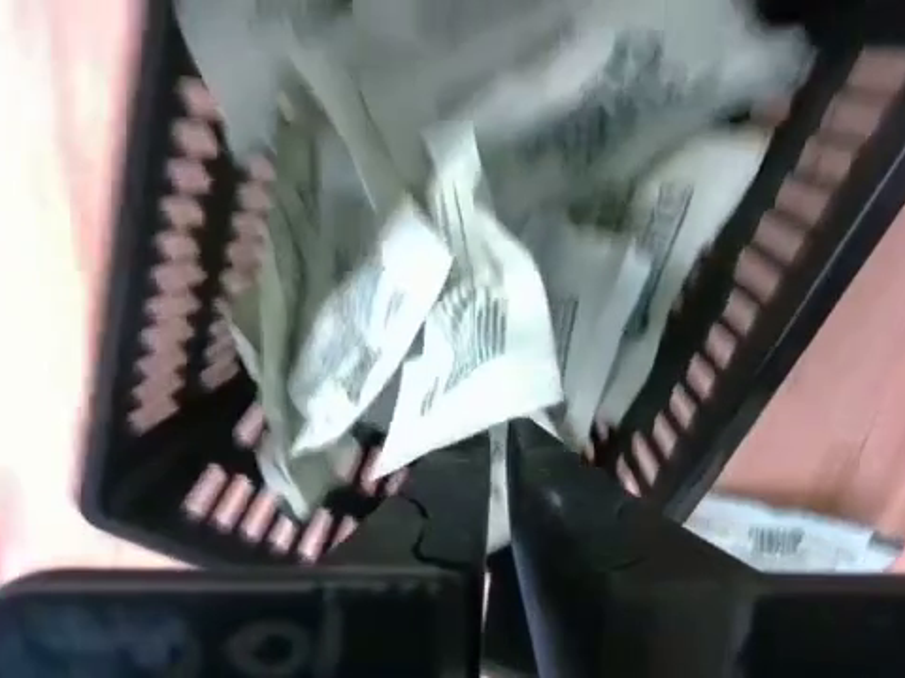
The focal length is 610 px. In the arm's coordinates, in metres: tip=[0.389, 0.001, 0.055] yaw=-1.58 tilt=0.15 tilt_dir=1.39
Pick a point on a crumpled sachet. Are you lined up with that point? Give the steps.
Crumpled sachet: pixel (444, 349)
Where the gripper would land: (516, 354)
Gap right in the picture ≈ -0.013 m
Gap up in the picture ≈ 0.015 m
Picture right, in the arm's axes = (cos(yaw), sin(yaw)) = (cos(-1.58), sin(-1.58)) = (-0.009, -1.000)
Picture up, in the arm's axes = (-sin(yaw), cos(yaw)) = (1.000, -0.009)
Move = gap right × picture right + gap up × picture up = -0.013 × (-0.009, -1.000) + 0.015 × (1.000, -0.009) = (0.015, 0.013) m
New position = tip + move = (0.389, 0.001) + (0.015, 0.013) = (0.404, 0.014) m
Distance to move = √(0.015² + 0.013²) = 0.01985 m
Lined up (within 0.02 m)? 0.01985 < 0.02, so yes
